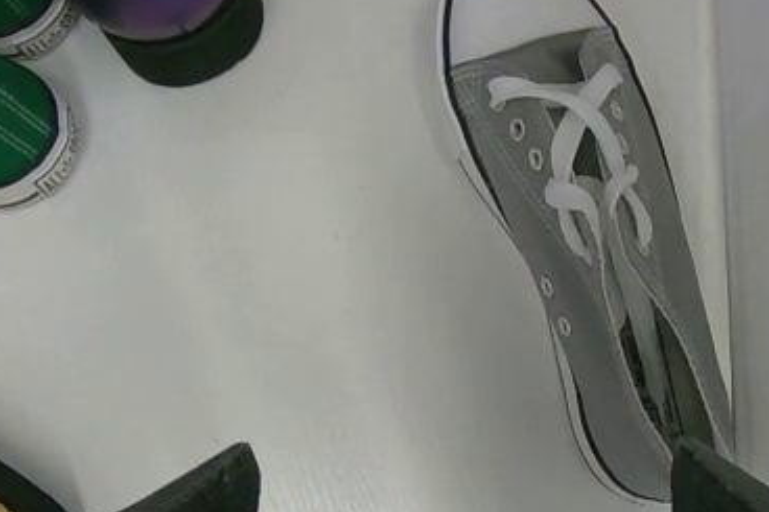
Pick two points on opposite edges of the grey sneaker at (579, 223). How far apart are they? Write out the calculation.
Real span: about 6.6 cm
Edge pixels: (520, 248), (672, 184)
Span in pixels = sqrt((672 - 520)^2 + (248 - 184)^2) = 165 px
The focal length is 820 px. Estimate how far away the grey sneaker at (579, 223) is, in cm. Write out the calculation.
Depth = focal length * real span / span in pixels = 820 * 6.6 / 165 = 32.8 cm
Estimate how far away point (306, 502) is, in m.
0.359
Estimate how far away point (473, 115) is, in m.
0.341
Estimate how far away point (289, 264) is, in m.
0.373
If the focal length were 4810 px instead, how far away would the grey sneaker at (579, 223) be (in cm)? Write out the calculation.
Depth = focal length * real span / span in pixels = 4810 * 6.6 / 165 = 192.4 cm
